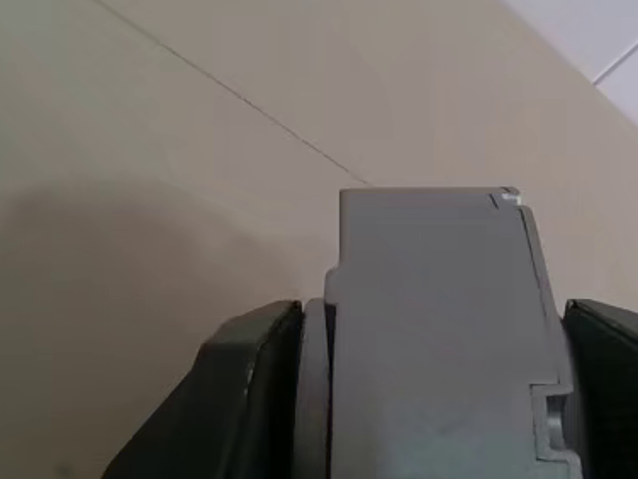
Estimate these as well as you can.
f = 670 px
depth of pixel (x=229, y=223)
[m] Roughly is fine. 0.18
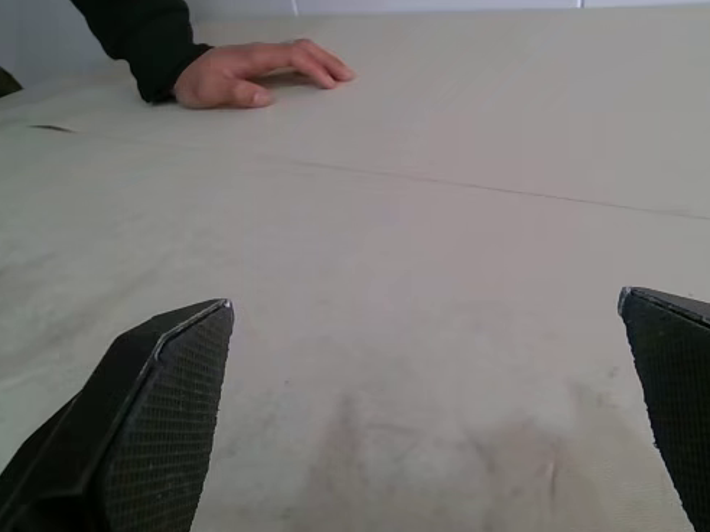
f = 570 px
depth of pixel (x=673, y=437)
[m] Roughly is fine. 0.09
